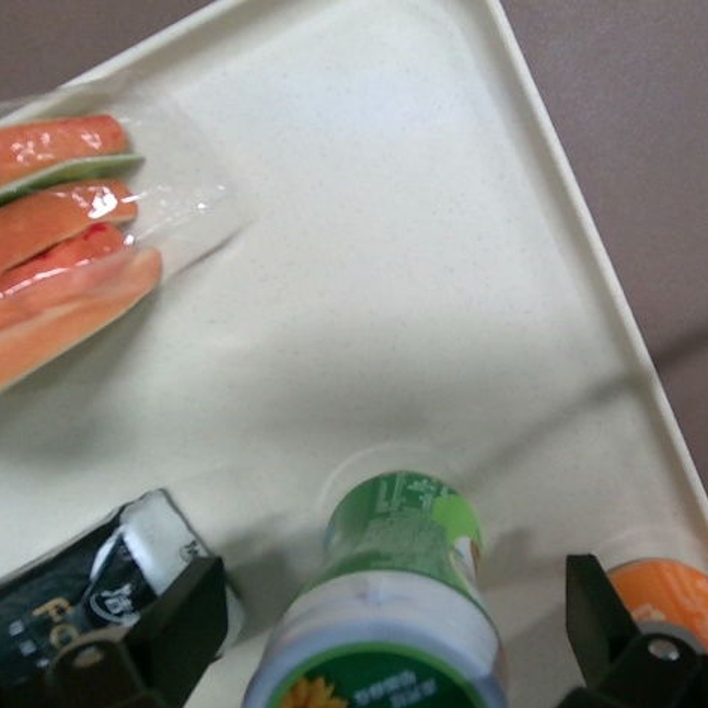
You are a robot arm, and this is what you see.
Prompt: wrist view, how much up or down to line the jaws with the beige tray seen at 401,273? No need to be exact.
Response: up by 77 mm

